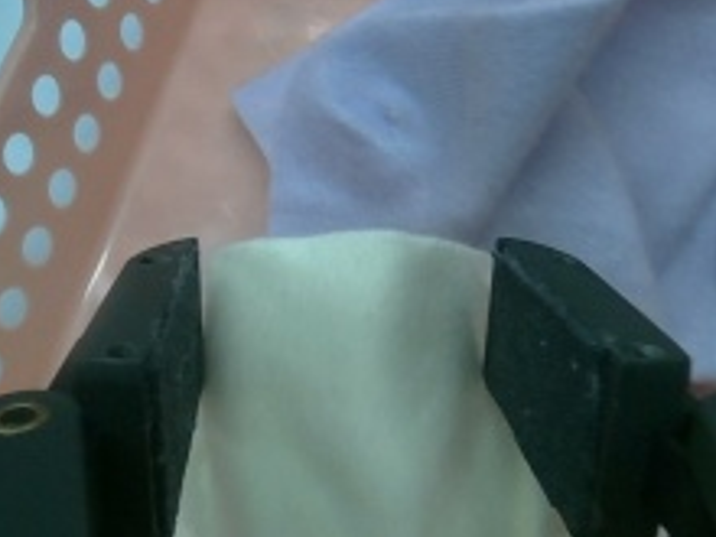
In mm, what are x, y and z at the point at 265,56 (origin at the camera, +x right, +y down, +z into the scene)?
(-25, -56, 187)

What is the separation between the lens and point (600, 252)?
0.132m

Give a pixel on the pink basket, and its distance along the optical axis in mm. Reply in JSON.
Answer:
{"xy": [92, 128], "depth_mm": 163}

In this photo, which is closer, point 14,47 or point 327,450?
point 327,450

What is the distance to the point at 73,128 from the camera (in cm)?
15.7

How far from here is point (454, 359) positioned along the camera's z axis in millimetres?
112

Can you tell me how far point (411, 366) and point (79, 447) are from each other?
0.191 ft

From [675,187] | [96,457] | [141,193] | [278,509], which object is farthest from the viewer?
[141,193]

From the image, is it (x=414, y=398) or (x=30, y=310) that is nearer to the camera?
(x=414, y=398)

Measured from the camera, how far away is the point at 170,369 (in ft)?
0.260

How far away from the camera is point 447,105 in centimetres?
12.6

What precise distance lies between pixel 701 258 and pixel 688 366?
73 mm

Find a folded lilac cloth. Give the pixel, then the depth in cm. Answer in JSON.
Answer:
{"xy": [580, 148], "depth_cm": 13.2}

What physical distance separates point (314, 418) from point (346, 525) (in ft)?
0.052

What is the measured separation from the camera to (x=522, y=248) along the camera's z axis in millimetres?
101

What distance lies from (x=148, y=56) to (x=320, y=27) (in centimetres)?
4.6

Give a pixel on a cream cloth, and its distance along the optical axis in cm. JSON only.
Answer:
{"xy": [353, 506], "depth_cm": 10.0}

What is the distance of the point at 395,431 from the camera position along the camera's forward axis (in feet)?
0.336

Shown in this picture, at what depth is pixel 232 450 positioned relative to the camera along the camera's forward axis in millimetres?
108

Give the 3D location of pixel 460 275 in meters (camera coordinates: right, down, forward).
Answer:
(0.016, 0.001, 0.114)
